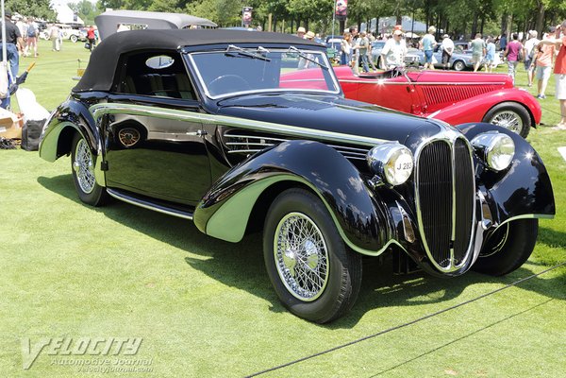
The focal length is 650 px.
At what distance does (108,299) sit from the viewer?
14.6 ft

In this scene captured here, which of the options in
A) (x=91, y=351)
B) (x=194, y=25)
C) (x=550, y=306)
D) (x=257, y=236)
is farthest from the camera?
(x=194, y=25)

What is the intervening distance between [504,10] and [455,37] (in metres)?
13.6

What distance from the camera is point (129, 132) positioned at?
586 cm

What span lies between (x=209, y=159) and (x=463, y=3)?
152 feet

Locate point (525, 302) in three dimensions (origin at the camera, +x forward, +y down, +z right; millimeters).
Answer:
(4527, 787, 1681)

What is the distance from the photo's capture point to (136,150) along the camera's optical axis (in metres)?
5.82

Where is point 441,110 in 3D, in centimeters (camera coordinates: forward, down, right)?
(1044, -126, 254)

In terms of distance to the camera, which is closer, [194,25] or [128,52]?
[128,52]

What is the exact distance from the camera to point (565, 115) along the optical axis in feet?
38.2

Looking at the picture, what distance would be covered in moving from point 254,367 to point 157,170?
255 centimetres

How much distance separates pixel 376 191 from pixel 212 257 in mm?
1824

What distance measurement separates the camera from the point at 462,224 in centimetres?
435

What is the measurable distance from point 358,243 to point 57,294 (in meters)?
2.16

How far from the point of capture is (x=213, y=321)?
13.5 feet

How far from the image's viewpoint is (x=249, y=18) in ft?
135

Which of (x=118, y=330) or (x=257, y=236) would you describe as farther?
(x=257, y=236)

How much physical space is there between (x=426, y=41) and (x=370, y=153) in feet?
63.4

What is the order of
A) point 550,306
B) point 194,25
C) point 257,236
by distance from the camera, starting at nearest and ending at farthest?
point 550,306 < point 257,236 < point 194,25

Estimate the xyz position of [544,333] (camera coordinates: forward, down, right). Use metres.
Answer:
(4.04, 0.89, 1.62)

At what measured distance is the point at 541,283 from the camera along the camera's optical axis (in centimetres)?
490

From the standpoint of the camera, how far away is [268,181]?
430 centimetres

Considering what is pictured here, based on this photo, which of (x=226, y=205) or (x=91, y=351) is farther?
(x=226, y=205)
